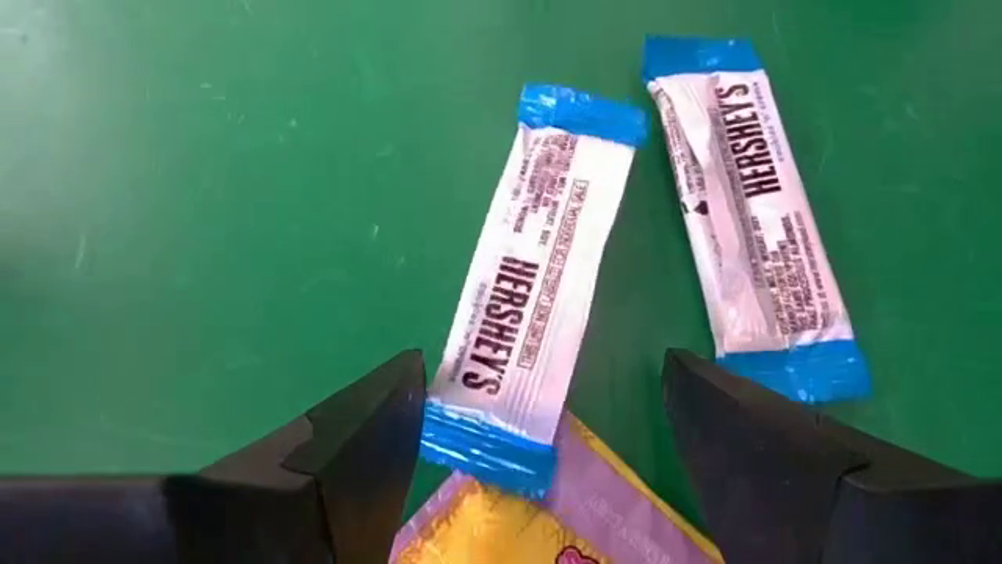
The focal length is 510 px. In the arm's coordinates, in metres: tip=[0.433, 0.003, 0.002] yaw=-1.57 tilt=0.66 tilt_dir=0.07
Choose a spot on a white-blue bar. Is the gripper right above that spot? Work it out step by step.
White-blue bar: pixel (525, 306)
Where the gripper would land: (551, 374)
Offset right in the image ≈ -0.006 m
Offset up in the image ≈ 0.014 m
Image right, in the arm's axes = (cos(yaw), sin(yaw)) = (cos(-1.57), sin(-1.57)) = (0.001, -1.000)
Image up, in the arm's axes = (-sin(yaw), cos(yaw)) = (1.000, 0.001)
Move = offset right × image right + offset up × image up = -0.006 × (0.001, -1.000) + 0.014 × (1.000, 0.001) = (0.014, 0.006) m
Goal = tip + move = (0.433, 0.003) + (0.014, 0.006) = (0.447, 0.009) m
Distance to move = √(0.014² + 0.006²) = 0.015 m
Lined up (within 0.02 m)? 0.015 < 0.02, so yes
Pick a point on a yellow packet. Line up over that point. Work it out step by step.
Yellow packet: pixel (533, 525)
Where the gripper would land: (551, 374)
Offset right in the image ≈ -0.004 m
Offset up in the image ≈ -0.030 m
Image right, in the arm's axes = (cos(yaw), sin(yaw)) = (cos(-1.57), sin(-1.57)) = (0.001, -1.000)
Image up, in the arm's axes = (-sin(yaw), cos(yaw)) = (1.000, 0.001)
Move = offset right × image right + offset up × image up = -0.004 × (0.001, -1.000) + (-0.030) × (1.000, 0.001) = (-0.030, 0.004) m
Goal = tip + move = (0.433, 0.003) + (-0.030, 0.004) = (0.403, 0.007) m
Distance to move = √((-0.030)² + 0.004²) = 0.030 m
Already lined up (within 0.02 m)? 0.030 ≥ 0.02, so no
